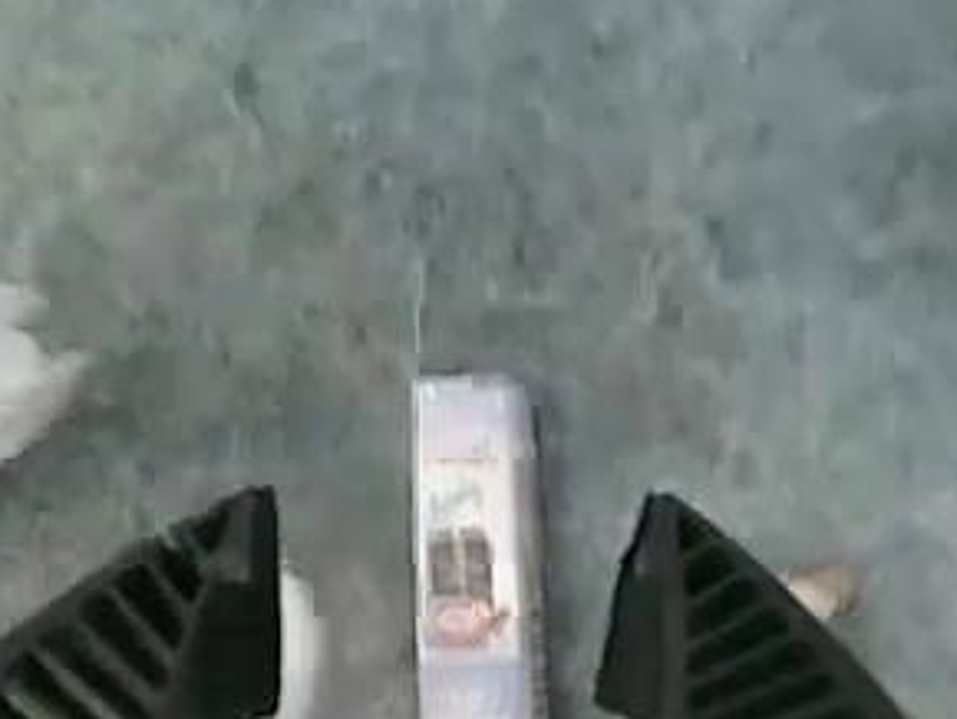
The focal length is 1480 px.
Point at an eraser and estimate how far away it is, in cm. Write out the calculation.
Position in the image: (473, 423)
Edge pixels: (416, 581), (538, 579)
Size in pixels = √((538 - 416)² + (581 - 579)²) = 122 px
Actual size ≈ 1.9 cm
Distance = focal length × actual size / size in pixels = 1480 × 1.9 / 122 = 23.0 cm
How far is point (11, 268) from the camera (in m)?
0.29
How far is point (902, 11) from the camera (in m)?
0.24
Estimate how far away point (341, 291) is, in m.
0.26
